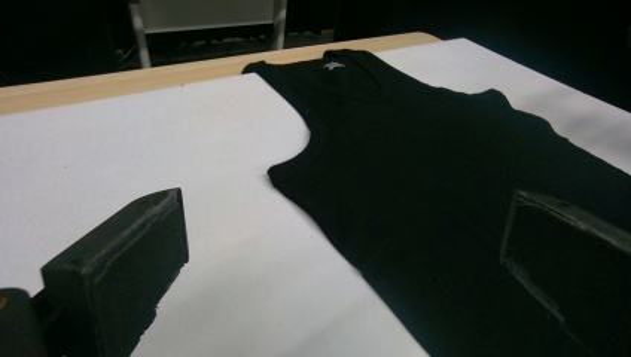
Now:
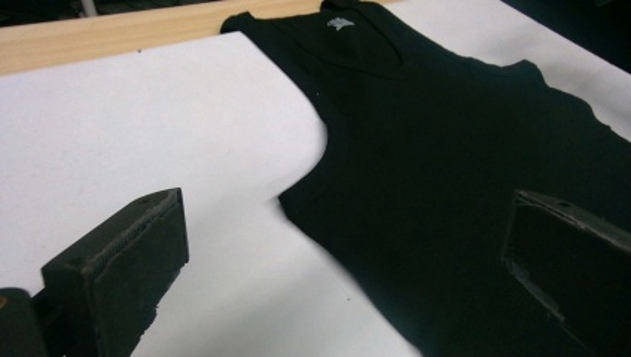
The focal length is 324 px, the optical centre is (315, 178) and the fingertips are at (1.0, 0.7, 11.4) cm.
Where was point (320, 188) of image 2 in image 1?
[299, 168]
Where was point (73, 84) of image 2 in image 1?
[137, 104]
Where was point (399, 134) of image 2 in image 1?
[369, 137]
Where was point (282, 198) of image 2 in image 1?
[270, 171]
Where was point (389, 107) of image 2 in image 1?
[363, 120]
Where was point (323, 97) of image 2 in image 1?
[311, 113]
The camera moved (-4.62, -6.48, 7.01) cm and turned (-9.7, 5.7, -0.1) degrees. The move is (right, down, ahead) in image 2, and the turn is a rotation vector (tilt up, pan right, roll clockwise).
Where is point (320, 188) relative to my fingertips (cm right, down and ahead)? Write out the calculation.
In image 1: (299, 168)
Lens distortion: small
With the camera's turn undone = (299, 168) rotated by (9.7, -5.7, 0.1) degrees = (266, 112)
Disparity in y = 112 − 188 = -76 px
Pixels from centre = 112 − 178 = -66 px
Depth = (focal length × move down − pixels from centre × move ahead) ÷ disparity = (324 × (-6.48) − (-66) × 7.01) ÷ (-76) = (-2099.52 − (-462.66)) ÷ (-76) = -1636.86 ÷ (-76) = 21.5 cm
Right of the camera = (x − centre x) × depth ÷ focal length = (320 − 315) × 21.5 ÷ 324 = 0.3 cm
Down from the camera = (y − centre y) × depth ÷ focal length = (188 − 178) × 21.5 ÷ 324 = 0.7 cm
Offset = (right, down, depth) − fingertips = (0.3, 0.7, 21.5) − (1.0, 0.7, 11.4) = (-0.7, 0.0, 10.1) cm
If I closed now, would that point be between the fingertips? no
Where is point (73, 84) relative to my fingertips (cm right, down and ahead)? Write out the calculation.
In image 1: (137, 104)
Lens distortion: small
With the camera's turn undone = (137, 104) rotated by (9.7, -5.7, 0.1) degrees = (80, 36)
Disparity in y = 36 − 84 = -48 px
Pixels from centre = 36 − 178 = -142 px
Depth = (focal length × move down − pixels from centre × move ahead) ÷ disparity = (324 × (-6.48) − (-142) × 7.01) ÷ (-48) = (-2099.52 − (-995.42)) ÷ (-48) = -1104.1 ÷ (-48) = 23.0 cm
Right of the camera ≈ -17.4 cm
Down from the camera ≈ -6.8 cm
Offset = (right, down, depth) − fingertips = (-17.4, -6.8, 23.0) − (1.0, 0.7, 11.4) = (-18.4, -7.5, 11.6) cm
If I closed now, would that point be between the fingertips? no
